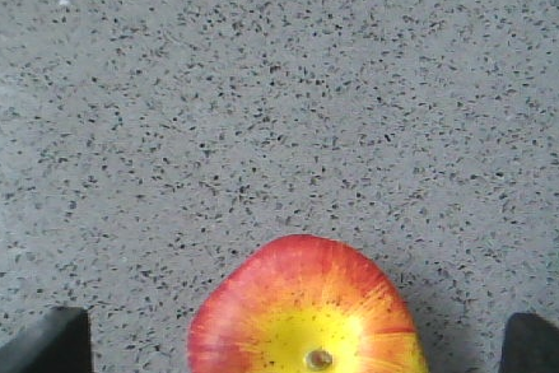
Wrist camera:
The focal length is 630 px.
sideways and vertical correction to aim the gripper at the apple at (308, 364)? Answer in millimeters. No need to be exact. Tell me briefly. Move the gripper 3 millimeters to the right and 30 millimeters down.
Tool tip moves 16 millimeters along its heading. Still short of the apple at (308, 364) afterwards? yes
